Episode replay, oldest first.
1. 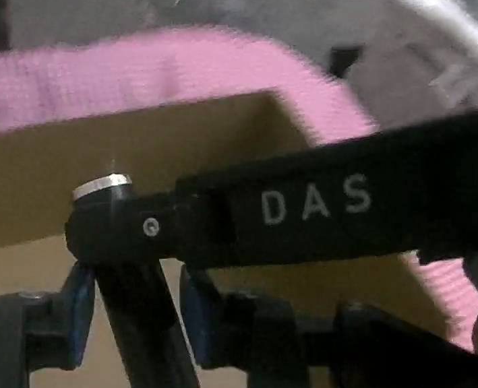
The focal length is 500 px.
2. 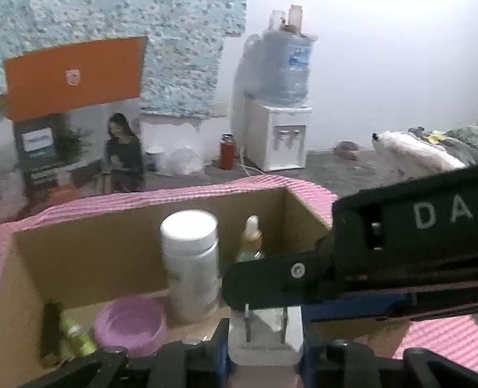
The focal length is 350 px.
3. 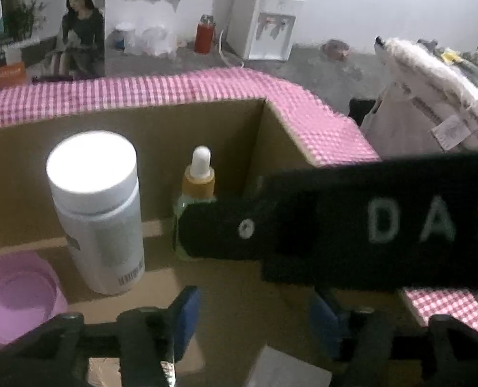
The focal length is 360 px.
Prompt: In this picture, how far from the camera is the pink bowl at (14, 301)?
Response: roughly 21.8 centimetres

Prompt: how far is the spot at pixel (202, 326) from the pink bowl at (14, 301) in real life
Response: roughly 14.6 centimetres

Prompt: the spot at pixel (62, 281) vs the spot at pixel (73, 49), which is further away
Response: the spot at pixel (73, 49)

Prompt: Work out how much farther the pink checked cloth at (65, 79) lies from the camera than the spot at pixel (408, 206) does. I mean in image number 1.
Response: roughly 41.7 centimetres

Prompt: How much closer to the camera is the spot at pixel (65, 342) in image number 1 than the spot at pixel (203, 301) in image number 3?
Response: 16.0 centimetres

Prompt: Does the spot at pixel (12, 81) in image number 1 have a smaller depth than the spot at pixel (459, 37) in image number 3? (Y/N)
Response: Y

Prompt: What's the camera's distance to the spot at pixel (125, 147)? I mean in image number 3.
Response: roughly 19.6 centimetres

